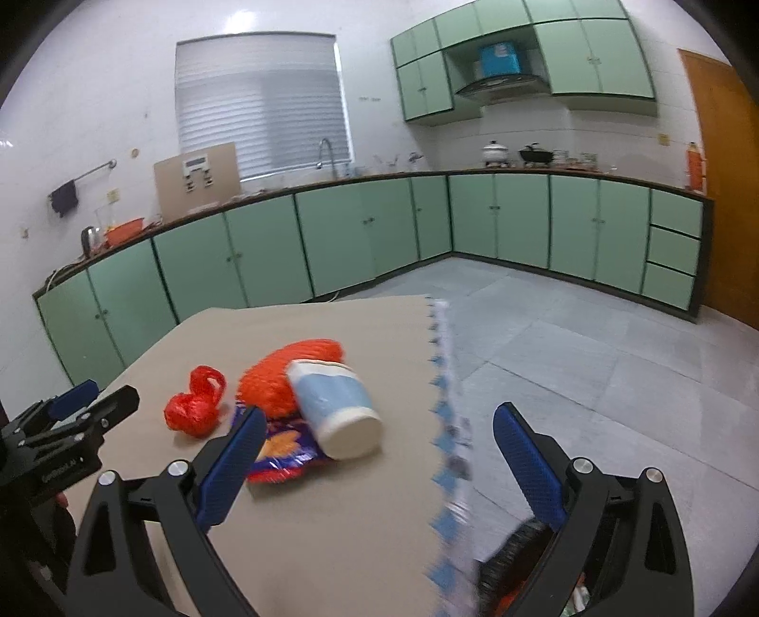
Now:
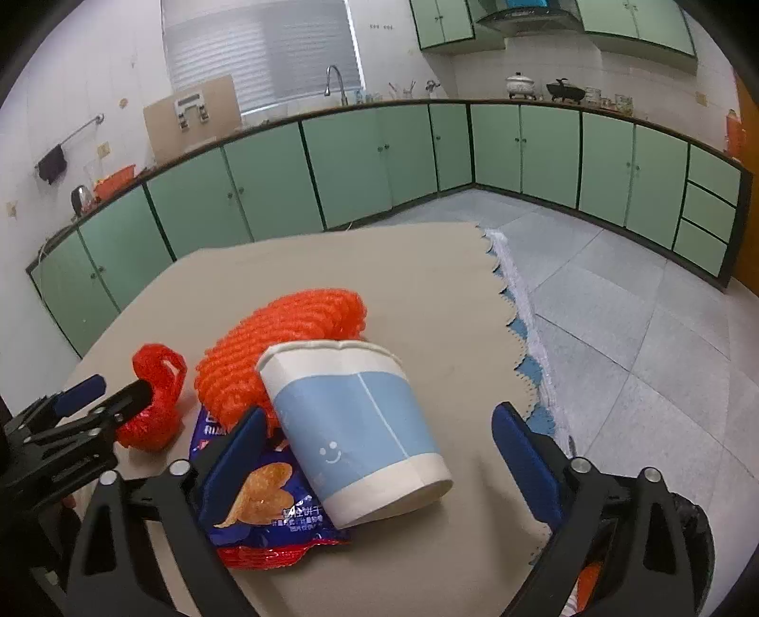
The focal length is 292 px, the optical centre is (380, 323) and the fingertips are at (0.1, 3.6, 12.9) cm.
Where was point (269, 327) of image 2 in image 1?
[286, 357]
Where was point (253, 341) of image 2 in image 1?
[278, 364]
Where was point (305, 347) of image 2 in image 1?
[310, 362]
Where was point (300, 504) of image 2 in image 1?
[303, 446]
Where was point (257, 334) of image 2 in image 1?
[279, 361]
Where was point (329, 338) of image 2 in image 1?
[323, 360]
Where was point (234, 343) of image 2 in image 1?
[265, 366]
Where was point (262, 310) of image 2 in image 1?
[279, 350]
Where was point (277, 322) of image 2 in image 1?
[292, 355]
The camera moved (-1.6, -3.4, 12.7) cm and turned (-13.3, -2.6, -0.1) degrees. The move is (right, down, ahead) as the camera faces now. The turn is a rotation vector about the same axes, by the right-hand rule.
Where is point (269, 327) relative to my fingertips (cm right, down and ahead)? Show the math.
Match in image 1: (286, 357)
Lens distortion: small
Without the rotation = (286, 357) rotated by (13.3, 2.6, 0.1) degrees = (300, 289)
Parallax in y = 289 − 327 = -38 px
Pixels from centre = 289 − 323 = -34 px
Depth = (focal length × move down − pixels from centre × move ahead) / parallax = (292 × (-3.4) − (-34) × 12.7) / (-38) = (-992.8 − (-431.8)) / (-38) = -561 / (-38) = 14.8 cm
Right of the camera ≈ -5.9 cm
Down from the camera ≈ 0.2 cm
Offset = (right, down, depth) − fingertips = (-5.9, 0.2, 14.8) − (0.1, 3.6, 12.9) = (-6.0, -3.4, 1.9) cm
Would the fingertips close on that exact spot? no
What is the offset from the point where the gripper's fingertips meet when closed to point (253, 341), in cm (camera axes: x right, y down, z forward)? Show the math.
Match in image 1: (278, 364)
Lens distortion: small
Without the rotation = (278, 364) rotated by (13.3, 2.6, 0.1) degrees = (293, 296)
Parallax in y = 296 − 341 = -45 px
Pixels from centre = 296 − 323 = -27 px
Depth = (focal length × move down − pixels from centre × move ahead) / parallax = (292 × (-3.4) − (-27) × 12.7) / (-45) = (-992.8 − (-342.9)) / (-45) = -649.9 / (-45) = 14.4 cm
Right of the camera ≈ -6.7 cm
Down from the camera ≈ 0.9 cm
Offset = (right, down, depth) − fingertips = (-6.7, 0.9, 14.4) − (0.1, 3.6, 12.9) = (-6.8, -2.7, 1.5) cm
Would the fingertips close on that exact spot? no
